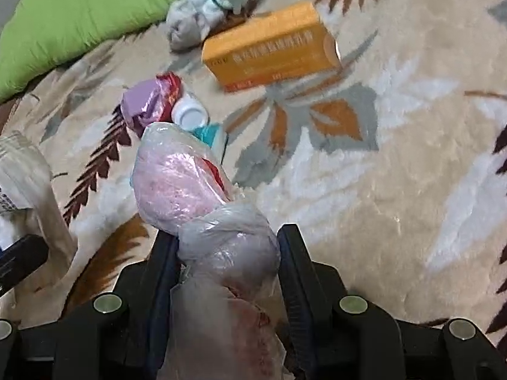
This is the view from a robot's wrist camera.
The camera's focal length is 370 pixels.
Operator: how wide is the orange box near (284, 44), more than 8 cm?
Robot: No.
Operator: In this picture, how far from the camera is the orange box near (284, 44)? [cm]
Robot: ~26.9 cm.
